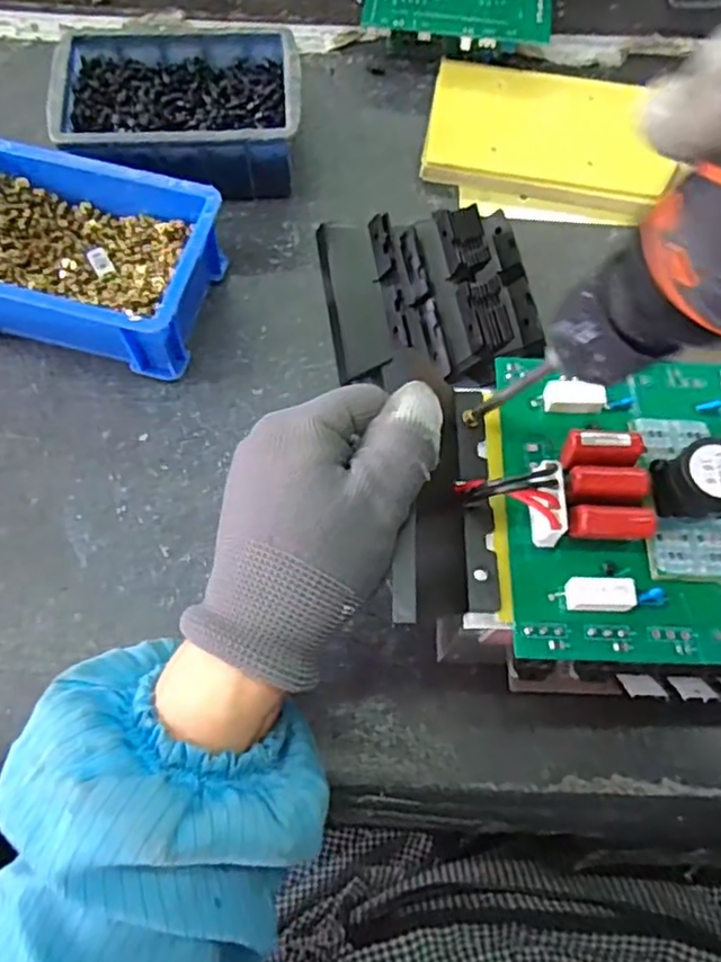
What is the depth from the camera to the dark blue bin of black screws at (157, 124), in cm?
44.7
